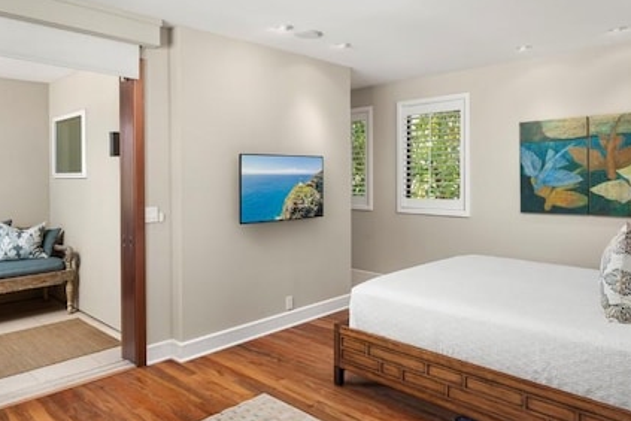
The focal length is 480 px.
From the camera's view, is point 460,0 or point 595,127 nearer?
point 460,0

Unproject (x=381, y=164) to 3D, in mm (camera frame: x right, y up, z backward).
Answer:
(832, 580, -6155)

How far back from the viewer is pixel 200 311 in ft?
13.1

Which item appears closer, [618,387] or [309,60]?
[618,387]

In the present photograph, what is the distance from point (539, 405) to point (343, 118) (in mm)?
3511

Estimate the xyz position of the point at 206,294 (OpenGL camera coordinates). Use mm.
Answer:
(-914, -705, -4023)

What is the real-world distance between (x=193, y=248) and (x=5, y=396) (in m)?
1.59

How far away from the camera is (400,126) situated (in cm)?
592

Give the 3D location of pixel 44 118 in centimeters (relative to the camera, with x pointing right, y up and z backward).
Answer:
(-323, 109, -566)

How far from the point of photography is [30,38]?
308 cm

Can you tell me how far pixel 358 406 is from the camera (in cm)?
307

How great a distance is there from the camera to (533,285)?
327 cm

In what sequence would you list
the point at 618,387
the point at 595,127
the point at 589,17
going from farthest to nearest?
the point at 595,127 > the point at 589,17 > the point at 618,387

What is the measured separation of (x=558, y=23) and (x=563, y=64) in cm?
102

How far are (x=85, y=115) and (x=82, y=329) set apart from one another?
2.15m

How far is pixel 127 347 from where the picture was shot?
12.6 ft

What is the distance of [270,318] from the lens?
454 cm

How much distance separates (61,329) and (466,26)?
14.9 ft

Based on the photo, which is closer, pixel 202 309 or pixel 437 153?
pixel 202 309

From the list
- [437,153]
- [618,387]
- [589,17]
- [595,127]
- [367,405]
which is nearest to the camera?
[618,387]

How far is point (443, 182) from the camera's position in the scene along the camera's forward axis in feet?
18.3

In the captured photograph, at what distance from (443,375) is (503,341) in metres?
0.42

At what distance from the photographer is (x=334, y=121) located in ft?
16.8
